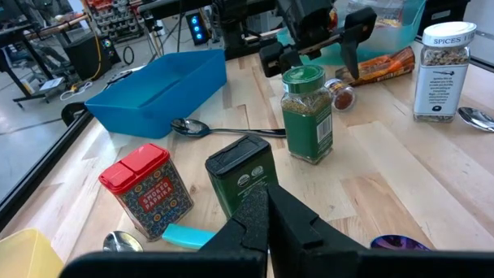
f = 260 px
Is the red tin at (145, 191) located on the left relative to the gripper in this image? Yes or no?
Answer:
Yes.
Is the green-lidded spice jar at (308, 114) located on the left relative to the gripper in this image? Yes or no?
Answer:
No.
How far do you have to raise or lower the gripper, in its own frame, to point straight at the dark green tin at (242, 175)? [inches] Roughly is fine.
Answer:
2 down
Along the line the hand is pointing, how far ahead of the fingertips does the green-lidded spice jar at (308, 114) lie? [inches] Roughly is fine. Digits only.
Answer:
7
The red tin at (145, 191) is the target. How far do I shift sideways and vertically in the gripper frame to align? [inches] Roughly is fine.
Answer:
4 left, then 3 down
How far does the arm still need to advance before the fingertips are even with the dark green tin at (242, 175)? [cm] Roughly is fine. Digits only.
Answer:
11
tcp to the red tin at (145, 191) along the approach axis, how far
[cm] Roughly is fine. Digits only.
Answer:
13
